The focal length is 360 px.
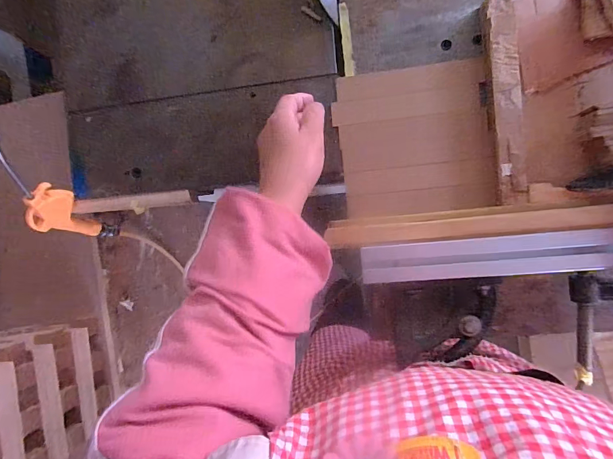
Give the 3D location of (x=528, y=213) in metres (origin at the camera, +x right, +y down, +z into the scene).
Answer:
(0.231, -0.016, 0.379)

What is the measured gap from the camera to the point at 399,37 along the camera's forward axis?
0.417 meters

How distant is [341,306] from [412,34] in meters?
0.321

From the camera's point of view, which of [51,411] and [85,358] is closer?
[51,411]

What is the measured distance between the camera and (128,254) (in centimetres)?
67.2

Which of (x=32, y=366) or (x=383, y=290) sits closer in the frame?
(x=383, y=290)

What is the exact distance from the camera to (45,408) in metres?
0.472

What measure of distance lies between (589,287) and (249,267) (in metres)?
0.342

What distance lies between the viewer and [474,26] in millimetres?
400

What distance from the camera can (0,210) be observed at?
0.624 m

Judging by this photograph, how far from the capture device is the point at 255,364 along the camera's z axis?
265 millimetres

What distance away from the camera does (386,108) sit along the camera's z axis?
42.2 cm

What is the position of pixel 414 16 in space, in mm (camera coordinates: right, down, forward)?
(123, -242, 413)

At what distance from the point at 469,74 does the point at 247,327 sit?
358 millimetres

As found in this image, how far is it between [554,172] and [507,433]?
29.5 cm

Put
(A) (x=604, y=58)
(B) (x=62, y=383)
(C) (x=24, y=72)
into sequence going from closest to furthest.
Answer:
1. (A) (x=604, y=58)
2. (B) (x=62, y=383)
3. (C) (x=24, y=72)

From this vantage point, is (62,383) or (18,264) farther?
(18,264)

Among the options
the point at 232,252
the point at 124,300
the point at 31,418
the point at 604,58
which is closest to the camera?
the point at 232,252

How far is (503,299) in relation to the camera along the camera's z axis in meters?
0.409

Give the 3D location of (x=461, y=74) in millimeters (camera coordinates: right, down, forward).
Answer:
(173, -173, 406)

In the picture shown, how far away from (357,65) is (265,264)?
274 mm

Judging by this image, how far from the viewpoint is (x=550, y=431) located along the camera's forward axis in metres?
0.170

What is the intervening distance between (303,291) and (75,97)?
15.79 inches
